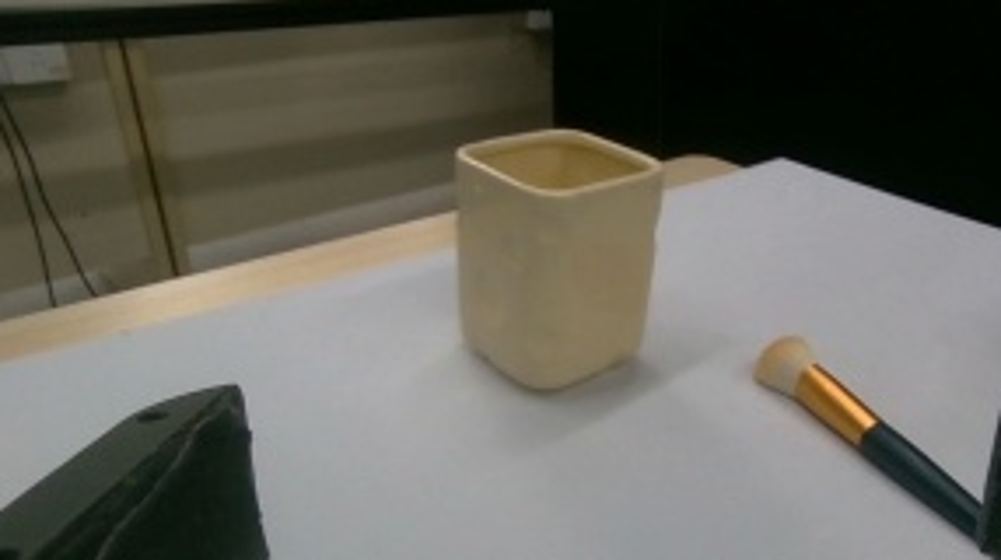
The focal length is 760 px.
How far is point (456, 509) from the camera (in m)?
0.312
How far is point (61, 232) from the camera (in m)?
1.342
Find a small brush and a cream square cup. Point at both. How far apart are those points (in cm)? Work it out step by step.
Small brush: at (785, 369), depth ≈ 38.6 cm
Cream square cup: at (575, 243), depth ≈ 33.9 cm
Difference in the image plane ≈ 12.3 cm
Depth difference = 38.6 - 33.9 = 4.7 cm
Straight-line distance = sqrt(difference in the image plane^2 + depth difference^2) = sqrt(12.3^2 + 4.7^2) = 13.2 cm
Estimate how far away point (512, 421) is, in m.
0.363
